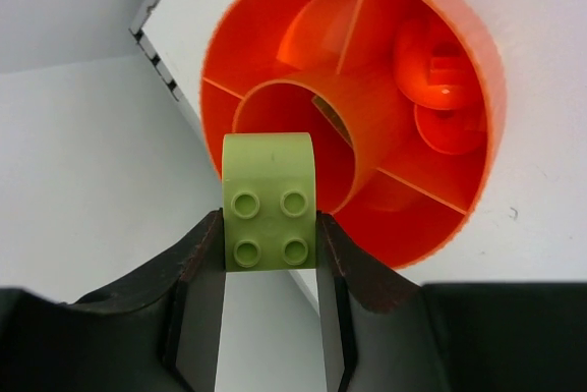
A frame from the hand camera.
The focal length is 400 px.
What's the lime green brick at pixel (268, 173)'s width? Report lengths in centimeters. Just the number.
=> 3.0
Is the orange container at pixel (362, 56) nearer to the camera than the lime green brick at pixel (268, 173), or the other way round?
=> lime green brick
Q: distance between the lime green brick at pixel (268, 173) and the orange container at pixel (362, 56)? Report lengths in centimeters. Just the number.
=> 8.0
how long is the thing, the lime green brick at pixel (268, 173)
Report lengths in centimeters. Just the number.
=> 4.6
